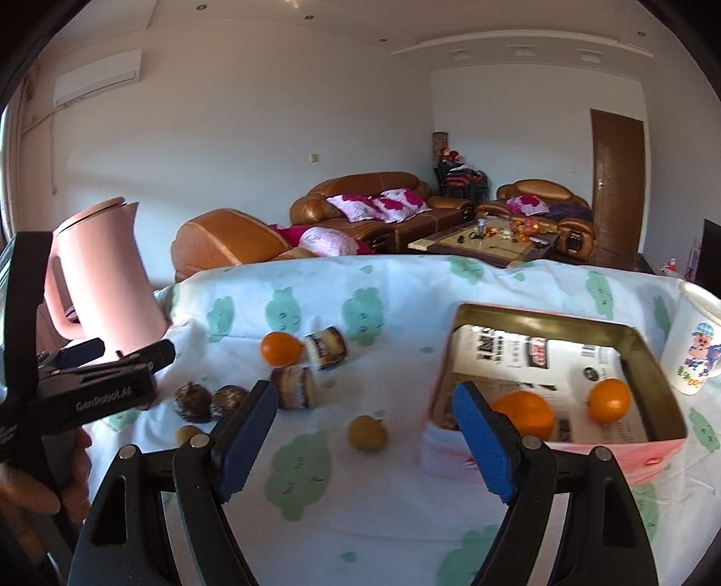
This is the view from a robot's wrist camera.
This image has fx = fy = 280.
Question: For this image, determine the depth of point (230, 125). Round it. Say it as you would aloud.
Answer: One hundred eighty centimetres

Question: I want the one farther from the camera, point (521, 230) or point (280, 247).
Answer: Point (521, 230)

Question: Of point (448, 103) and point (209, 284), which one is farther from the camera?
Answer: Point (448, 103)

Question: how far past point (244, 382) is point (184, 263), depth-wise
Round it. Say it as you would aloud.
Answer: One hundred twenty-two centimetres

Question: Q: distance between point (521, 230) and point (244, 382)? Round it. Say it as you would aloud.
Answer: Two hundred nine centimetres

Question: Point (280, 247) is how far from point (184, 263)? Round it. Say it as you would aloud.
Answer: Eighty-one centimetres

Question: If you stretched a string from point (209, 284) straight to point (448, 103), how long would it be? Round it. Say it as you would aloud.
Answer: Four hundred eighty-six centimetres

